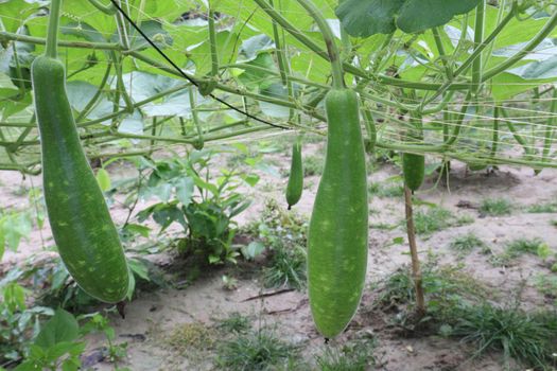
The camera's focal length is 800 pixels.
(1) Let me know the length of the bottle gourd seen at (340, 219).
A) 0.72 metres
B) 0.37 metres
Solution: B)
(2) Let me know the length of the green gourd seen at (75, 193).
A) 0.57 metres
B) 0.37 metres
C) 0.15 metres
D) 0.24 metres
Solution: B)
(3) To pick up the green leaf seen at (58, 330), how wide is it across?
A) 0.27 metres
B) 0.13 metres
C) 0.06 metres
D) 0.56 metres
Solution: C)
(4) What's the small plant seen at (197, 204)'s width?
A) 1.88 metres
B) 0.45 metres
C) 0.92 metres
D) 3.84 metres
Solution: B)
(5) Say which is nearer to the lens: the green leaf seen at (58, 330) or the bottle gourd seen at (340, 219).
A) the green leaf
B) the bottle gourd
Solution: B)
(6) Tell me if the bottle gourd seen at (340, 219) would slide into a 0.048 metres opening without touching the sides.
A) Yes
B) No
Solution: B)
(7) Depth reading at the small plant seen at (197, 204)?
A) 3.08 metres
B) 5.76 metres
C) 1.65 metres
D) 10.78 metres
Solution: A)
